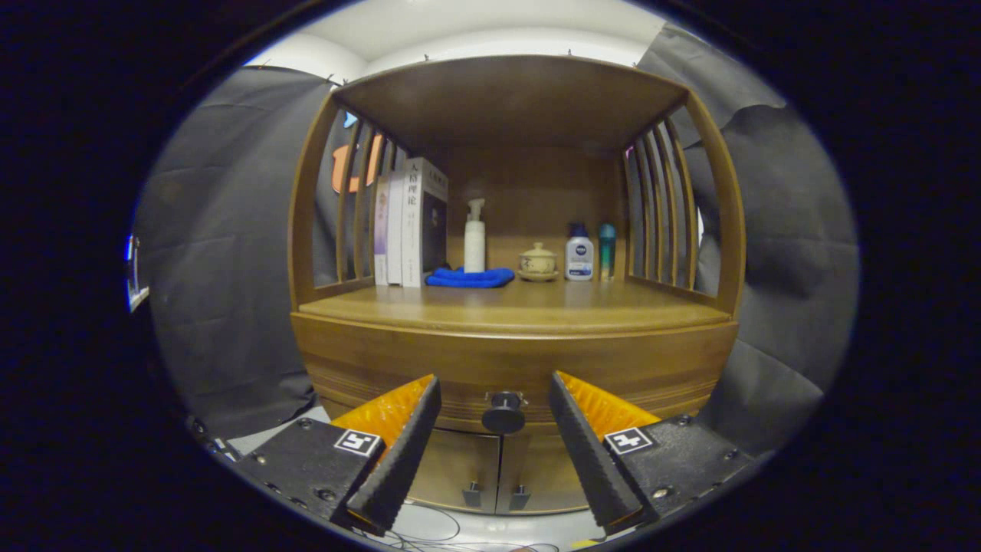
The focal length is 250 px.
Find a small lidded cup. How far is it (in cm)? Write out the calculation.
Pixel: (538, 262)
Edges: (518, 262), (556, 262)
Size in pixels = 556 - 518 = 38 px
Real size ~ 7.6 cm
Depth = focal length * real size / size in pixels = 250 * 7.6 / 38 = 50.0 cm
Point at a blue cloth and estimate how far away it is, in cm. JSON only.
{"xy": [469, 277], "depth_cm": 43.7}
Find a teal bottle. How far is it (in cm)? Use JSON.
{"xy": [607, 249], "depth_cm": 50.9}
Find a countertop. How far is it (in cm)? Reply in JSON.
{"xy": [513, 307], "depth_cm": 29.2}
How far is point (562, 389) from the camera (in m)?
0.13
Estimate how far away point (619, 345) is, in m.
0.20
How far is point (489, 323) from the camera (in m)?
0.23
